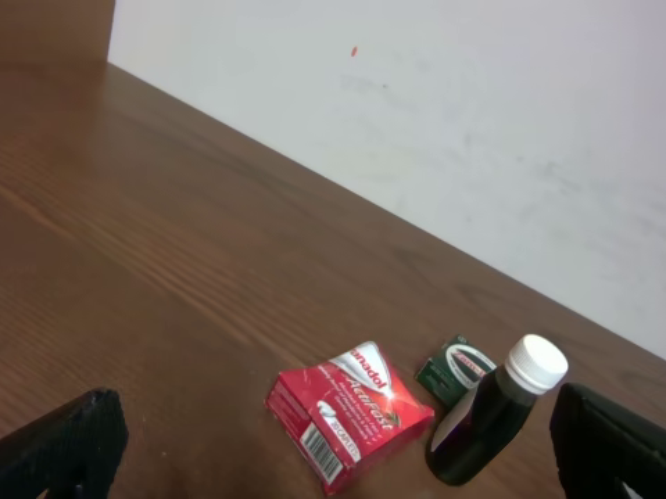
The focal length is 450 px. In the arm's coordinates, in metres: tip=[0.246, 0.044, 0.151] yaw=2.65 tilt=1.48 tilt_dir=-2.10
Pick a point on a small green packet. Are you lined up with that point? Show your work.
Small green packet: pixel (457, 368)
Where the gripper would land if it went straight down: below the picture
Gap right in the picture ≈ 0.170 m
Gap up in the picture ≈ 0.194 m
Picture right, in the arm's axes = (cos(yaw), sin(yaw)) = (cos(2.65), sin(2.65)) = (-0.882, 0.472)
Picture up, in the arm's axes = (-sin(yaw), cos(yaw)) = (-0.472, -0.882)
Move = gap right · picture right + gap up · picture up = 0.170 · (-0.882, 0.472) + 0.194 · (-0.472, -0.882) = (-0.242, -0.091) m
Goal = tip + move = (0.246, 0.044) + (-0.242, -0.091) = (0.004, -0.047) m
Length of the move = √((-0.242)² + (-0.091)²) = 0.259 m
Lined up (within 0.02 m)? 0.259 ≥ 0.02, so no
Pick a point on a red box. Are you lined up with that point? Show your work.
Red box: pixel (347, 410)
Where the gripper would land if it went straight down: below the picture
Gap right in the picture ≈ 0.068 m
Gap up in the picture ≈ 0.116 m
Picture right, in the arm's axes = (cos(yaw), sin(yaw)) = (cos(2.65), sin(2.65)) = (-0.882, 0.472)
Picture up, in the arm's axes = (-sin(yaw), cos(yaw)) = (-0.472, -0.882)
Move = gap right · picture right + gap up · picture up = 0.068 · (-0.882, 0.472) + 0.116 · (-0.472, -0.882) = (-0.115, -0.070) m
Goal = tip + move = (0.246, 0.044) + (-0.115, -0.070) = (0.131, -0.026) m
Length of the move = √((-0.115)² + (-0.070)²) = 0.135 m
Lined up (within 0.02 m)? 0.135 ≥ 0.02, so no
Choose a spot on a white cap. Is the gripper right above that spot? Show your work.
White cap: pixel (539, 363)
Where the gripper would land if it went straight down: below the picture
Gap right in the picture ≈ 0.155 m
Gap up in the picture ≈ 0.122 m
Picture right, in the arm's axes = (cos(yaw), sin(yaw)) = (cos(2.65), sin(2.65)) = (-0.882, 0.472)
Picture up, in the arm's axes = (-sin(yaw), cos(yaw)) = (-0.472, -0.882)
Move = gap right · picture right + gap up · picture up = 0.155 · (-0.882, 0.472) + 0.122 · (-0.472, -0.882) = (-0.194, -0.034) m
Goal = tip + move = (0.246, 0.044) + (-0.194, -0.034) = (0.052, 0.010) m
Length of the move = √((-0.194)² + (-0.034)²) = 0.197 m
Lined up (within 0.02 m)? 0.197 ≥ 0.02, so no
